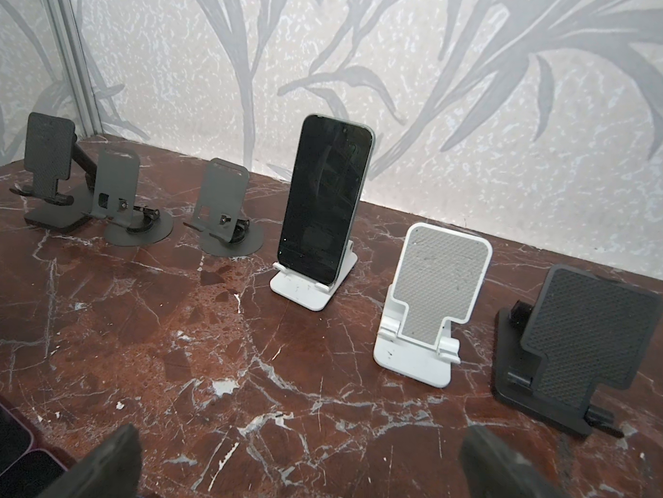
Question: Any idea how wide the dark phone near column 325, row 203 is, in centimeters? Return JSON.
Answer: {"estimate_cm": 6.8}

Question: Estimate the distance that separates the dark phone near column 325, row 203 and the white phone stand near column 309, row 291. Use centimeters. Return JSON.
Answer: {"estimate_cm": 9.1}

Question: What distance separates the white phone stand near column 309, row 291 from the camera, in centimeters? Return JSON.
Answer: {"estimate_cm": 34.8}

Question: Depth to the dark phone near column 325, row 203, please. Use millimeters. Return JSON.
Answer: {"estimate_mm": 313}

